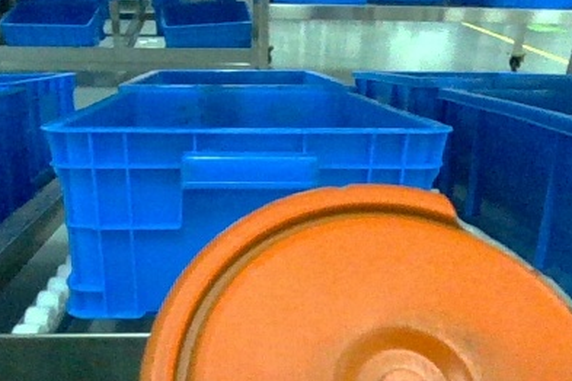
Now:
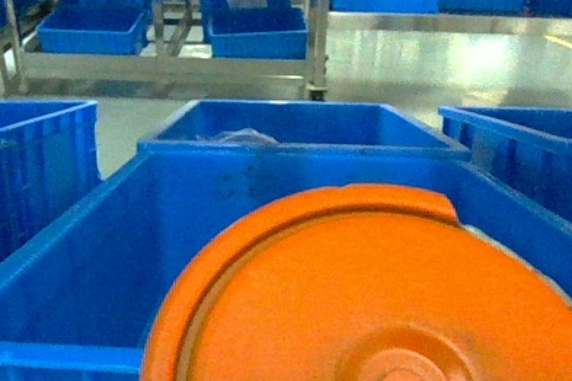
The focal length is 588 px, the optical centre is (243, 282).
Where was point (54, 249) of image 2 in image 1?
[86, 116]
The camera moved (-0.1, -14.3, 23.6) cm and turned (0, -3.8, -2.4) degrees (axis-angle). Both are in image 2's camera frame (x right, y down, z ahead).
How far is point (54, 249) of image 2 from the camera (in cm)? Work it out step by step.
Same point in image 1: (86, 116)
Lens distortion: small
With the camera's turn undone = (86, 116) rotated by (0, 3.8, 2.4) degrees = (134, 113)
Shift in y = 113 − 249 = -136 px
Pixels from centre = 113 − 282 = -169 px
Depth = (focal length × move down − pixels from centre × move ahead) / shift = (588 × (-14.3) − (-169) × 23.6) / (-136) = (-8408.4 − (-3988.4)) / (-136) = -4420 / (-136) = 32.5 cm
